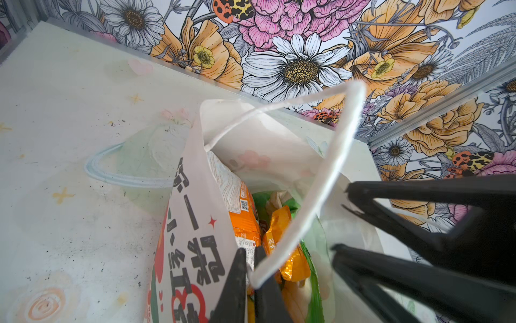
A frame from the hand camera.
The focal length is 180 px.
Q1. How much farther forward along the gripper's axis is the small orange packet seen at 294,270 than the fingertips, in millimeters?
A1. 53 mm

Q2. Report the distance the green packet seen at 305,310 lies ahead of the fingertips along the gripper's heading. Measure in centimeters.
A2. 3.6 cm

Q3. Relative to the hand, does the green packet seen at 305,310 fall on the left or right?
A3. right

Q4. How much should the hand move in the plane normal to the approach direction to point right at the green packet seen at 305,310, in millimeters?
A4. right by 56 mm, down by 125 mm

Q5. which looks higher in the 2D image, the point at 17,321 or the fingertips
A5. the fingertips

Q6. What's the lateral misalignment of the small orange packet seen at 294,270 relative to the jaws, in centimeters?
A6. right by 4.5 cm

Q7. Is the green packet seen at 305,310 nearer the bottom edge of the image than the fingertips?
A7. yes

